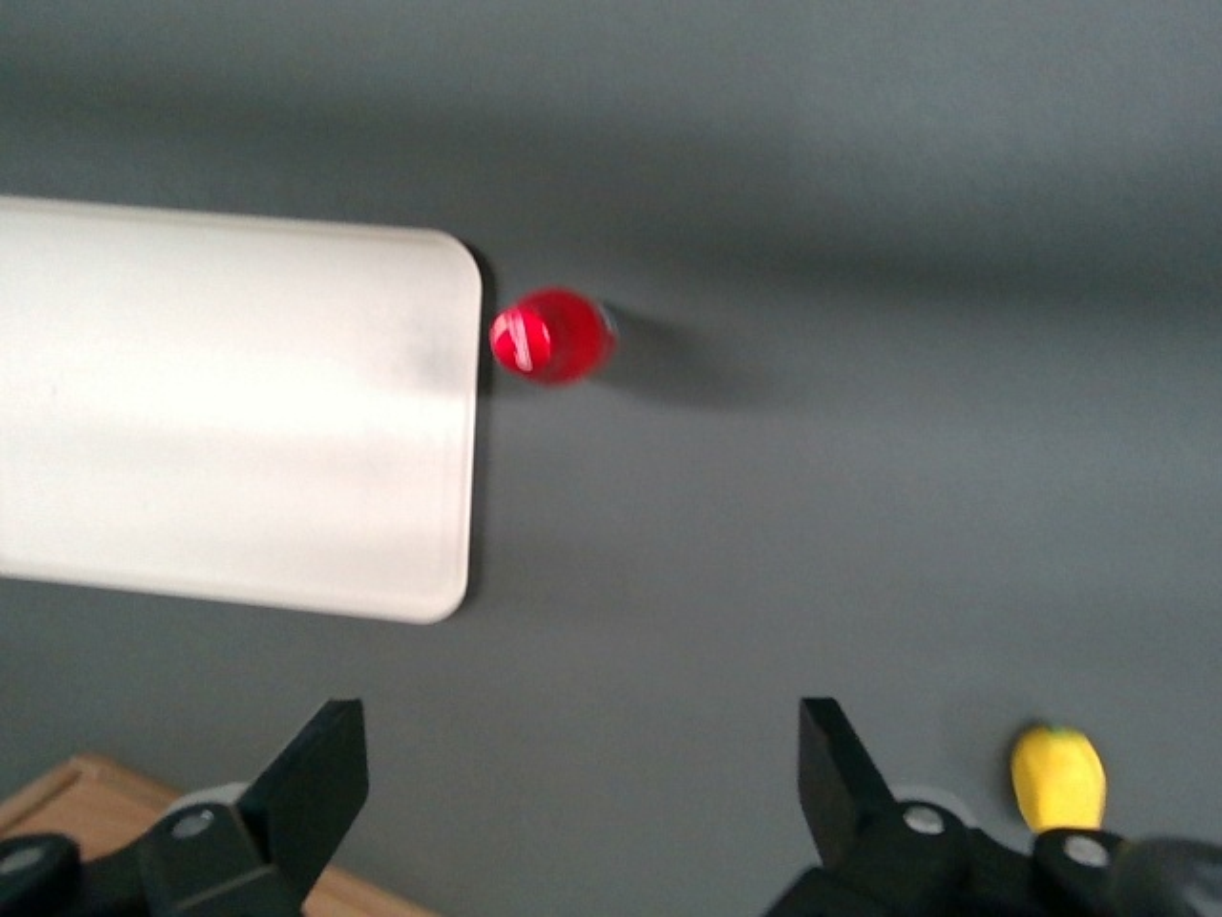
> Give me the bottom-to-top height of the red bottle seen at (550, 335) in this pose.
~17.5 centimeters.
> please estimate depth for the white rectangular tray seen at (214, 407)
~50.7 centimeters.
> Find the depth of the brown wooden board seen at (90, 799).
~53.5 centimeters.
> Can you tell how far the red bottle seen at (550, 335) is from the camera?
~32.1 centimeters.
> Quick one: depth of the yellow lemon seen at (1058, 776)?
~49.2 centimeters.
